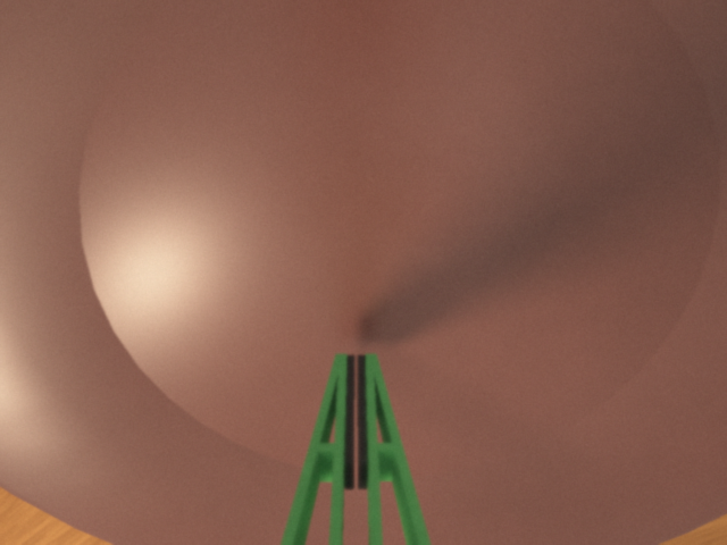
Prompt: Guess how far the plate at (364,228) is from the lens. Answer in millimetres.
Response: 96

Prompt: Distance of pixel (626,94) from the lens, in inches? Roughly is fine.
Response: 3

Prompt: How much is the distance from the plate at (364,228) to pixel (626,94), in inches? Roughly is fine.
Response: 2

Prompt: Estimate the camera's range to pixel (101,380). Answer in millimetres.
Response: 116

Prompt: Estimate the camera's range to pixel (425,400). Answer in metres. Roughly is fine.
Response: 0.12

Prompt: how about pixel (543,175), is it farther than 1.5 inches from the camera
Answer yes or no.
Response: Yes

